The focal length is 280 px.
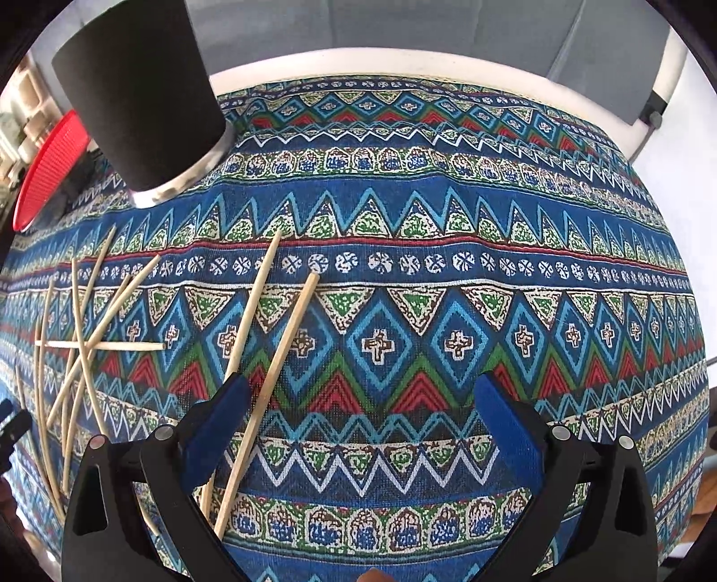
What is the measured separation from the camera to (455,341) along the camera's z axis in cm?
12.0

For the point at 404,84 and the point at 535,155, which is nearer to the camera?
the point at 535,155

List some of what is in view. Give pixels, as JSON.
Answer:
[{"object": "holder", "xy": [138, 93]}]

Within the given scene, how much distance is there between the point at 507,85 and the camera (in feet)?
0.790

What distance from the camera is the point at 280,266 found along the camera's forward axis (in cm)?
13.8

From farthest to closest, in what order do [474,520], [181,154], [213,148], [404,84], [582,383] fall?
[404,84]
[213,148]
[181,154]
[582,383]
[474,520]

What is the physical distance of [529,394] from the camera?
0.354ft

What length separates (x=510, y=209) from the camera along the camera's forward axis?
0.492 ft

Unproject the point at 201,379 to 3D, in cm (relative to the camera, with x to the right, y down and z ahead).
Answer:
(-7.6, 4.0, 11.5)

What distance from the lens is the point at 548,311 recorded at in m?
0.124

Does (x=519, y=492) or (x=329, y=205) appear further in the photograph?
(x=329, y=205)

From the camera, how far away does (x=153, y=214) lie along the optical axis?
161 millimetres

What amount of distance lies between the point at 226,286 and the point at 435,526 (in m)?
0.155

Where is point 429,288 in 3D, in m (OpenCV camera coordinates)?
(0.035, -0.005, 0.131)

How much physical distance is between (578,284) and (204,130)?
27.9 cm

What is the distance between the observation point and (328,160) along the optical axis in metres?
0.169

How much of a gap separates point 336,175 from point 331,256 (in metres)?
0.061
